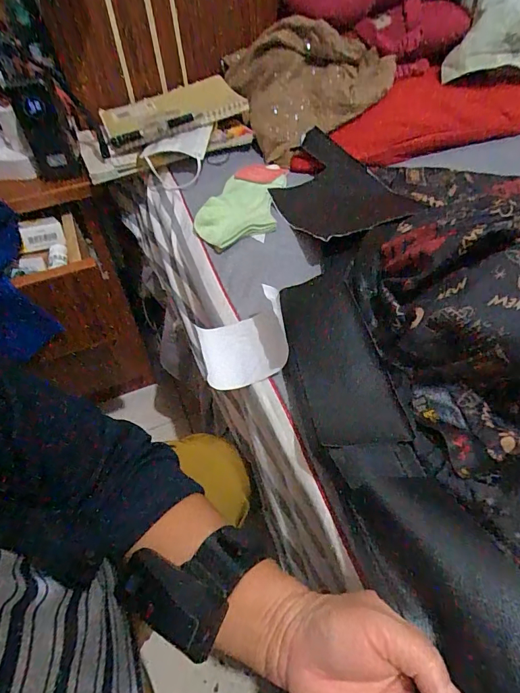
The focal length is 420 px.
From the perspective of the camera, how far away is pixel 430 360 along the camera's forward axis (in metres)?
0.327

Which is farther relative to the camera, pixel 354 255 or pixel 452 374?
pixel 354 255

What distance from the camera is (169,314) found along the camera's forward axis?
2.086 feet

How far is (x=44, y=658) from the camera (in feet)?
0.674

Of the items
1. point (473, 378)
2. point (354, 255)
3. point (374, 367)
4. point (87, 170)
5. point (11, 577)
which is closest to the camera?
point (11, 577)

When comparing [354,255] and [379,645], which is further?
[354,255]

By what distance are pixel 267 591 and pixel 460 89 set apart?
29.74 inches

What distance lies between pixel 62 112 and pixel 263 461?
0.522m

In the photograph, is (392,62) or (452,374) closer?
(452,374)

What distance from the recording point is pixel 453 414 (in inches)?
13.02

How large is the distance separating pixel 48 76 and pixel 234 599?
627 millimetres

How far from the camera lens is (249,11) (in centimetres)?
60.8

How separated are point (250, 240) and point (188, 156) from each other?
6.71 inches

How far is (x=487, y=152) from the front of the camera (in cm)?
68.1

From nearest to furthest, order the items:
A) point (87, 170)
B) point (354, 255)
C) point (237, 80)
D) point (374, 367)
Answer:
1. point (374, 367)
2. point (354, 255)
3. point (87, 170)
4. point (237, 80)

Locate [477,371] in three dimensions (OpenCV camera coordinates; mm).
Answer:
(161, 19, 313)

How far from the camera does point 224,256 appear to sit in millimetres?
496

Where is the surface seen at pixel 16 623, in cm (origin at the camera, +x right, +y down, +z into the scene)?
(-11.4, 13.0, 19.8)

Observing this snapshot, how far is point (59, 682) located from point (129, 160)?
0.572 m

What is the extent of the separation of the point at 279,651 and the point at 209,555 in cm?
7.1

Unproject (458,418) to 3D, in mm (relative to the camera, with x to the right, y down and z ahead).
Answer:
(155, 56, 329)

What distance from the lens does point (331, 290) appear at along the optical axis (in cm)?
40.2

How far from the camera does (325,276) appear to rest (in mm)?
427
